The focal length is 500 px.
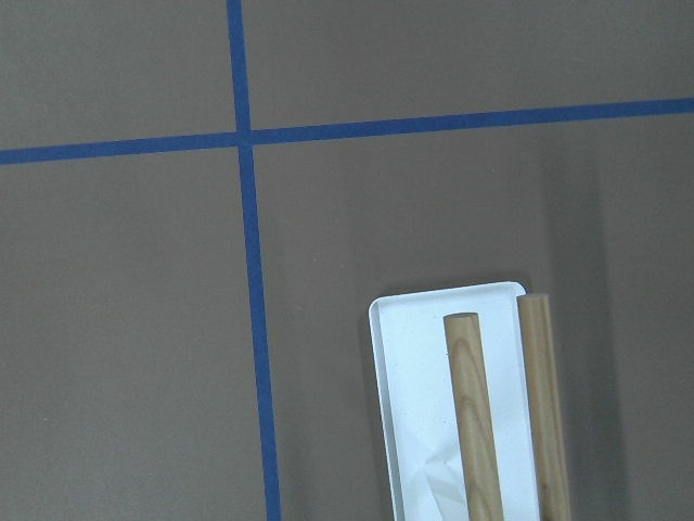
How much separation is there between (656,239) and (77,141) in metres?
0.399

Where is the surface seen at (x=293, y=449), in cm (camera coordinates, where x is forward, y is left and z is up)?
(34.5, 3.7, -12.7)

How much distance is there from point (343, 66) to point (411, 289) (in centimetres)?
15.7

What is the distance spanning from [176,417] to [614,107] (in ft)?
1.195

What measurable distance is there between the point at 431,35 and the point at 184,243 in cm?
21.8

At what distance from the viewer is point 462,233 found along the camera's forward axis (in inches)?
13.48

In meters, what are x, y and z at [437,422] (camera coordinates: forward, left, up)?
(0.343, -0.061, -0.108)

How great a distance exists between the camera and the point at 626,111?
340 mm

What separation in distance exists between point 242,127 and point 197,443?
21.7 cm

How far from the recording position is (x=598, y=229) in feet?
1.121

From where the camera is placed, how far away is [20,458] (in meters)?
0.346

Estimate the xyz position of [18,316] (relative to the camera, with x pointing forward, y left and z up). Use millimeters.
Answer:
(344, 225, -36)

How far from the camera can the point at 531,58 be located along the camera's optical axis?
1.115ft

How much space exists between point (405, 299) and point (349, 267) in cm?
4.3

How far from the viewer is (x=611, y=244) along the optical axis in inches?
13.46

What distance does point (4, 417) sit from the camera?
346 mm

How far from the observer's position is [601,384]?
344 mm

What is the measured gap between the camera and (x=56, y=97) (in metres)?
0.342
